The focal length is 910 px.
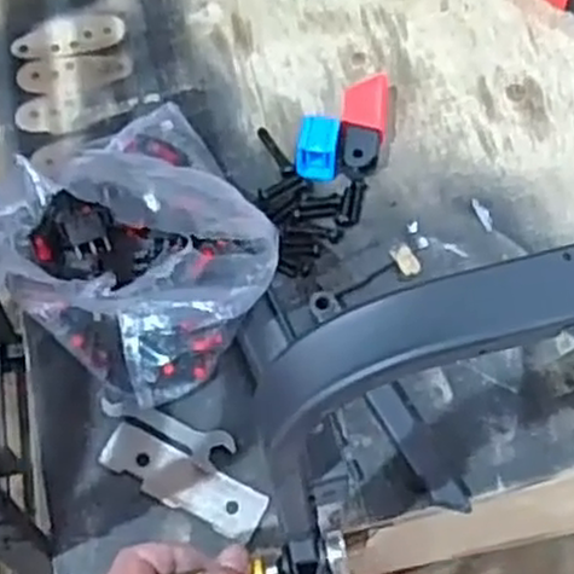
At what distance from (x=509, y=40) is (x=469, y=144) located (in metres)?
0.116

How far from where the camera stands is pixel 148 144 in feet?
2.302

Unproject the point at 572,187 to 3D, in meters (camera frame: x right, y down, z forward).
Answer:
(0.227, -0.079, 0.713)

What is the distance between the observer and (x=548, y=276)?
334 mm

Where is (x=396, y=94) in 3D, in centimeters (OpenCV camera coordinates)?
(9.2, -16.1, 75.7)

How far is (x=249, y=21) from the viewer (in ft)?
2.580

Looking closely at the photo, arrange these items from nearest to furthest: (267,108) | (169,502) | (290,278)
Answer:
(169,502) → (290,278) → (267,108)

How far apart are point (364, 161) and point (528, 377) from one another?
20.8cm

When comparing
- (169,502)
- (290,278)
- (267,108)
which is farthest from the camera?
(267,108)

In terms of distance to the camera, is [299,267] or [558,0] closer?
[299,267]

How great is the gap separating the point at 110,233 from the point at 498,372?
1.000 ft

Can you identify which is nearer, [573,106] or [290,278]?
[290,278]

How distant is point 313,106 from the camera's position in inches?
29.47

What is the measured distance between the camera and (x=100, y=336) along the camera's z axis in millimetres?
632

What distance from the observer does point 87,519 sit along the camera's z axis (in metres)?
0.618

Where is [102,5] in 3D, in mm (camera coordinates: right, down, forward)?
(-162, -247, 797)

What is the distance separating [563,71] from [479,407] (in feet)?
1.039

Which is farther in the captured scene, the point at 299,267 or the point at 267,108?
the point at 267,108

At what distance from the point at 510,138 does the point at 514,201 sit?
0.059 meters

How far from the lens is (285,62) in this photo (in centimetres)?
77.0

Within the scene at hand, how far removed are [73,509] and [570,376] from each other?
359 millimetres

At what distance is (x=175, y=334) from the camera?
625 mm

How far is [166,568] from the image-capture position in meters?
0.476
